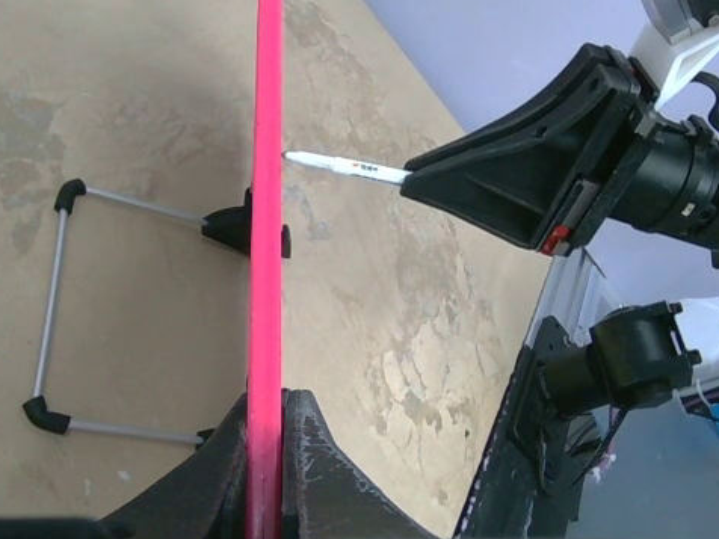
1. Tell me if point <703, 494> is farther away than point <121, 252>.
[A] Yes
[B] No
A
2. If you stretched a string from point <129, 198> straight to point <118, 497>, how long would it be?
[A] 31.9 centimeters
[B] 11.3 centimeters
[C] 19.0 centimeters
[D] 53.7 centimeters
C
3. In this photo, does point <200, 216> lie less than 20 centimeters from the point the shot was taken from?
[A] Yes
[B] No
B
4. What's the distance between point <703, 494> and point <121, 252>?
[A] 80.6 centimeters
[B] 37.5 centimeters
A
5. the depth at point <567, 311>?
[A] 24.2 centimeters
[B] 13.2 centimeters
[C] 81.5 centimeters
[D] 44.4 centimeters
C
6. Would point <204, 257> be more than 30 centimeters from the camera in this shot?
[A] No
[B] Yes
B
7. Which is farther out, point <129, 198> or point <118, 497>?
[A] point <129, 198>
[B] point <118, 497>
A
